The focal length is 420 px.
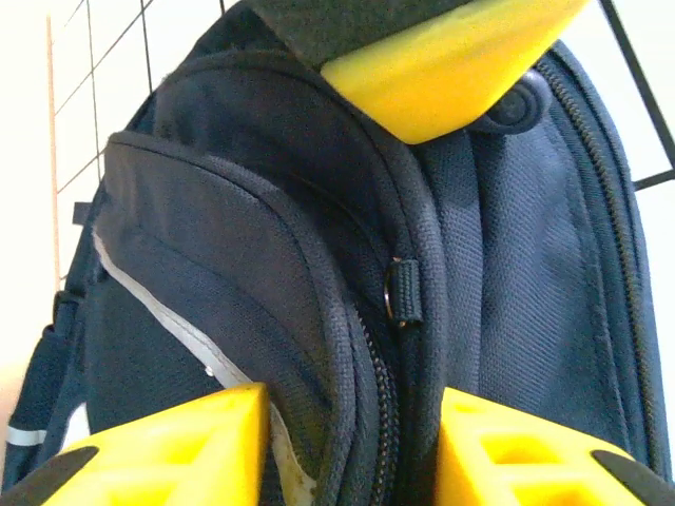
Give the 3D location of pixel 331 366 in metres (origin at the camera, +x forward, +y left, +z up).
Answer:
(0.074, 0.001, -0.020)

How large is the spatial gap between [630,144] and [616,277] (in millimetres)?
72

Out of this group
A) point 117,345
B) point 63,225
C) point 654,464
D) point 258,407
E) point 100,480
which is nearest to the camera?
point 100,480

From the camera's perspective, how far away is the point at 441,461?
0.246 ft

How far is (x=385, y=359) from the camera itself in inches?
3.12

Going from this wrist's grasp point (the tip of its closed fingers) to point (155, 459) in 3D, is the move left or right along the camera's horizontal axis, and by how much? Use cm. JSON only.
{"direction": "left", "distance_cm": 3.0}

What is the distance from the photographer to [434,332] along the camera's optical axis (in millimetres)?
76

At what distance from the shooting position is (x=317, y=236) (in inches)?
3.33

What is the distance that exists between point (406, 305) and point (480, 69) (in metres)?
0.041

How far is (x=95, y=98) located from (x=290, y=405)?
45.9 centimetres

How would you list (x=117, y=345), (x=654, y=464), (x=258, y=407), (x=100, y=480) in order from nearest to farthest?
(x=100, y=480)
(x=258, y=407)
(x=654, y=464)
(x=117, y=345)

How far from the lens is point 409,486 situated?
7.6cm

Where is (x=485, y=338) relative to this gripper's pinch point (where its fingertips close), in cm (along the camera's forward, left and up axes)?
(0.4, -3.4, 1.4)

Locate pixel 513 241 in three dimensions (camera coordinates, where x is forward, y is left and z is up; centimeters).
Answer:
(10.0, -4.3, 0.3)

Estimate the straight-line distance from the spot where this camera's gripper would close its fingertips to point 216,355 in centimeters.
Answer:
3.2

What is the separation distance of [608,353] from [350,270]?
2.88 inches

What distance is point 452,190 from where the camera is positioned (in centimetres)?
8.9

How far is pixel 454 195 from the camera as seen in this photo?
0.089 m

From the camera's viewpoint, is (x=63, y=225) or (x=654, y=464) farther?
(x=63, y=225)

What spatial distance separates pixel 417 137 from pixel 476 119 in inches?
0.60

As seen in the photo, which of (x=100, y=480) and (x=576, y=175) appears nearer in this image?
(x=100, y=480)

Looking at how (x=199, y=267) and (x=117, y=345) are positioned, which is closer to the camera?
(x=199, y=267)

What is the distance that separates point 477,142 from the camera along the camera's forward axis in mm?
99

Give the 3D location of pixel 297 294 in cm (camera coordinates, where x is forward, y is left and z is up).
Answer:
(8.3, 0.7, -0.8)

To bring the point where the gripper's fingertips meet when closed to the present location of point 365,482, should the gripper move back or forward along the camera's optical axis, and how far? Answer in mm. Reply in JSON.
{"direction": "back", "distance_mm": 21}

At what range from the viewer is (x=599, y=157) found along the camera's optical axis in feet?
0.355
